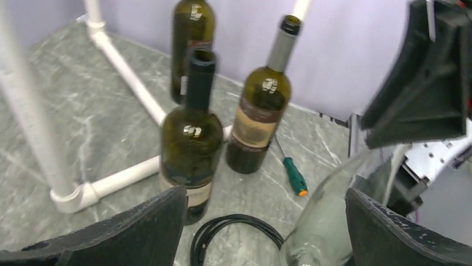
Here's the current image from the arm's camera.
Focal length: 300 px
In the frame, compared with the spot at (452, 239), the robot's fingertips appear higher.
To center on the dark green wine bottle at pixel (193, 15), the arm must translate left.
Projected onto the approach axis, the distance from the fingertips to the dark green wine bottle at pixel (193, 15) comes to 405 millimeters.
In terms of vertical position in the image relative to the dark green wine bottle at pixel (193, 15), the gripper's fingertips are further down.
